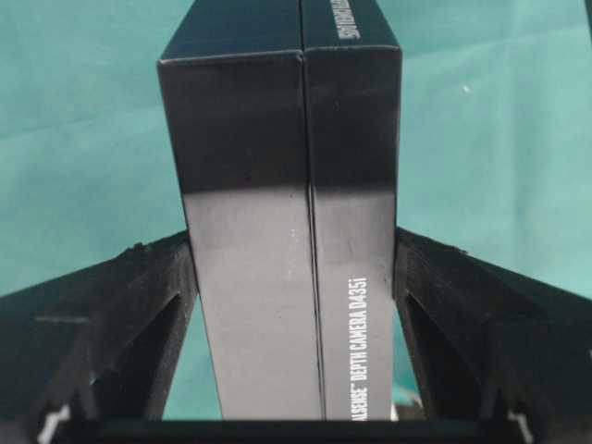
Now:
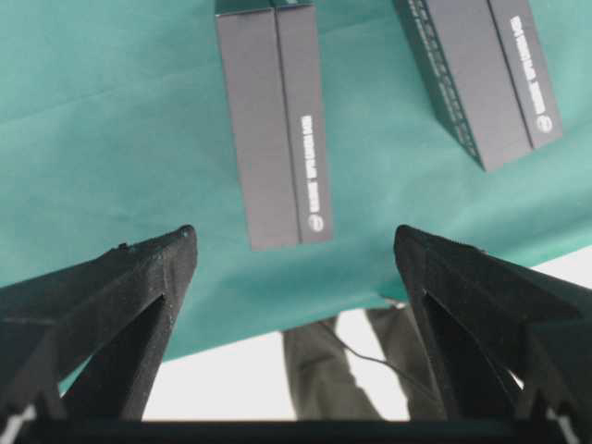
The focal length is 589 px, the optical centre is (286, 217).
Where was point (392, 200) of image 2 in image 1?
hidden
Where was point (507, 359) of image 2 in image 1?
on the gripper
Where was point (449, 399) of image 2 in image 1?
on the gripper
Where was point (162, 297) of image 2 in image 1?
on the gripper
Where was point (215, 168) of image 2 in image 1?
hidden
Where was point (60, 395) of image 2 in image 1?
on the gripper
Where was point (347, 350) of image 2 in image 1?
hidden
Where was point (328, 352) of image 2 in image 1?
hidden
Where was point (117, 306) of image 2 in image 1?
on the gripper
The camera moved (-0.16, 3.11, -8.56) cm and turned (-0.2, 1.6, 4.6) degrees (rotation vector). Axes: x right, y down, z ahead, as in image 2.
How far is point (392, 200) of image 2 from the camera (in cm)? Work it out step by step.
In image 1: hidden, so can't triangulate
Estimated depth ≈ 46.6 cm
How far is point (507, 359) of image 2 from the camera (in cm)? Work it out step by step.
In image 1: it moves with the camera, so can't triangulate
Estimated depth ≈ 9.6 cm
